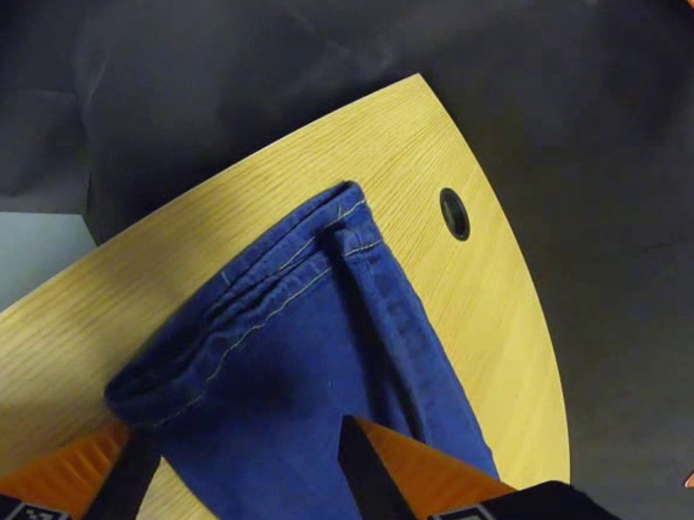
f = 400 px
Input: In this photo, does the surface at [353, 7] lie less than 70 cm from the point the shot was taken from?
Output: yes
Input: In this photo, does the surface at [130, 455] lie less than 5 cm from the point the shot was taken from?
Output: no
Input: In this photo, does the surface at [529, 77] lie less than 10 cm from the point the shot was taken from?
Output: no
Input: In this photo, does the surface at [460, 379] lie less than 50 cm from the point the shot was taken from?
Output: yes
